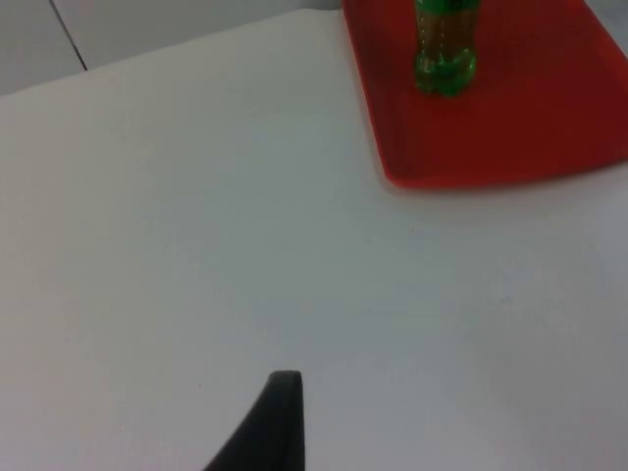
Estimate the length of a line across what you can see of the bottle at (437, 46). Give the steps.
Real size ≈ 5.2 cm
Endpoints: (418, 46), (473, 47)
Size in the image = √((473 - 418)² + (47 - 46)²) = 55 px
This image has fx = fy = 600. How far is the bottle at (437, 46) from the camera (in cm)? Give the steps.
Depth = focal length · real size / size in the image = 600 · 5.2 / 55 = 56.7 cm
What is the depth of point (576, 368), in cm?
42.0
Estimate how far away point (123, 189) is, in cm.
58.9
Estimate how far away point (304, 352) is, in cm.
45.3
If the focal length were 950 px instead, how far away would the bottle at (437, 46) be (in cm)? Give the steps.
Depth = focal length · real size / size in the image = 950 · 5.2 / 55 = 89.8 cm
